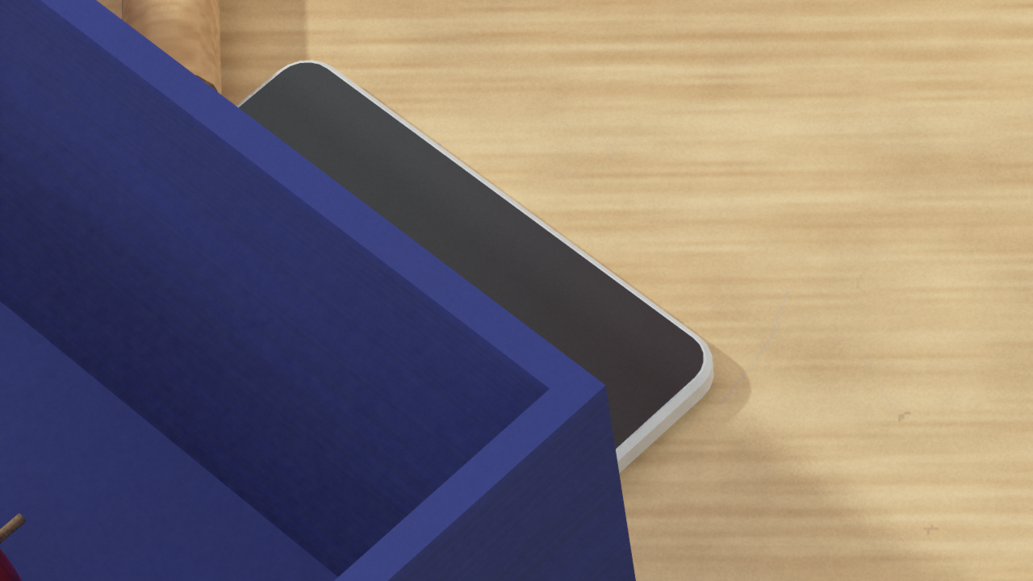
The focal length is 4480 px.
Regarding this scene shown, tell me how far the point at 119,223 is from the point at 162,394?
2.79 inches

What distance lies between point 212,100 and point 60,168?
0.306 ft

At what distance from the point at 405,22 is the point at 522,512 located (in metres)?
0.30

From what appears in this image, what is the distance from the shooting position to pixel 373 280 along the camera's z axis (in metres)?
0.90

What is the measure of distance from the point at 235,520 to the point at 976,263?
19.0 centimetres

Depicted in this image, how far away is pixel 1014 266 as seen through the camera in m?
1.08

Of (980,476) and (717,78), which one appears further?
(717,78)

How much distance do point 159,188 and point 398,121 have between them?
0.17 meters

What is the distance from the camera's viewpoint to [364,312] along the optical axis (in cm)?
92.0

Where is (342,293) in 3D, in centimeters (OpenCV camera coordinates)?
(-3.6, 0.1, 92.2)

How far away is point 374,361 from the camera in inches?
36.80

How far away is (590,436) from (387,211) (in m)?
0.24

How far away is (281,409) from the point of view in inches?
39.38

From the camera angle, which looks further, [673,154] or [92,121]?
[673,154]

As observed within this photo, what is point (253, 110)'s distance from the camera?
1128 millimetres

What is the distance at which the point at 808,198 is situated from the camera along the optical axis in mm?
1104

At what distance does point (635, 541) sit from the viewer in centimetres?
105.0

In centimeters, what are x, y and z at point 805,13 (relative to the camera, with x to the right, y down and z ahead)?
(7.4, -7.0, 113.8)

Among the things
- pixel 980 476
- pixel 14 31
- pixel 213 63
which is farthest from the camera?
pixel 213 63

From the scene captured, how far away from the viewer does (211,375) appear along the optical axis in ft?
3.35

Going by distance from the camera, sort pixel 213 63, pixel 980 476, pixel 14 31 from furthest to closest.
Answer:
pixel 213 63 → pixel 980 476 → pixel 14 31

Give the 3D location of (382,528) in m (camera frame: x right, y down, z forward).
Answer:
(-0.030, 0.053, 1.002)
